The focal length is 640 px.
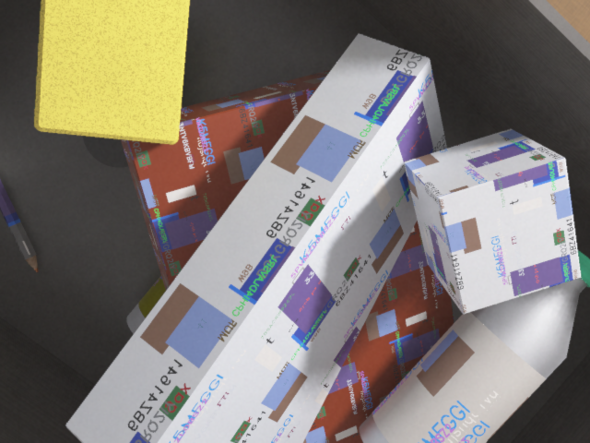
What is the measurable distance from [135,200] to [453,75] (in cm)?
27.7

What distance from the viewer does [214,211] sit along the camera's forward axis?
0.40 meters

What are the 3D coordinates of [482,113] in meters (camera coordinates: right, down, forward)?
(0.159, -0.091, 0.540)

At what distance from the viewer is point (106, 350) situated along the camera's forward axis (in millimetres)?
547

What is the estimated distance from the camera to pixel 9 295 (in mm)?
532

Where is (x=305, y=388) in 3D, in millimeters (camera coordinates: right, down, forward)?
(7, 111, 428)

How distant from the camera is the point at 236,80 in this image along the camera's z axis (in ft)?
1.72

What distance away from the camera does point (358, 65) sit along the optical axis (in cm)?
37.1

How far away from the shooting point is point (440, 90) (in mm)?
543

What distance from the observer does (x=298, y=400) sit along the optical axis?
0.43m

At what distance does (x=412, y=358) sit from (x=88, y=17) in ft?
1.07

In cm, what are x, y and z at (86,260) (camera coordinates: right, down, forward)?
(-17.3, 3.2, 53.4)

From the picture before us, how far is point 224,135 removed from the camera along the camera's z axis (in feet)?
1.28

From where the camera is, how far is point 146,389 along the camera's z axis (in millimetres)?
323

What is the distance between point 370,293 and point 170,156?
16.7 centimetres

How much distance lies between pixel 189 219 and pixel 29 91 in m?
0.21

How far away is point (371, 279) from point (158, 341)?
0.532ft
